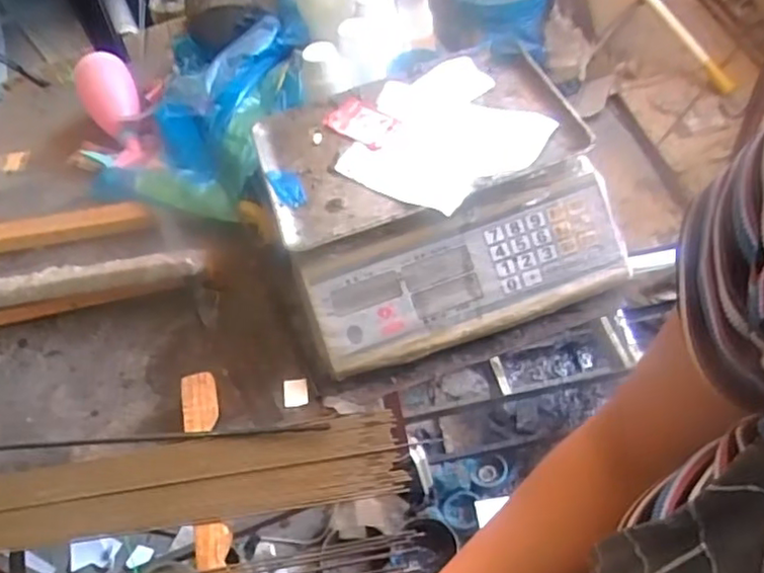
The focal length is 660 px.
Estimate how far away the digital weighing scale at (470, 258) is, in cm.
74.3
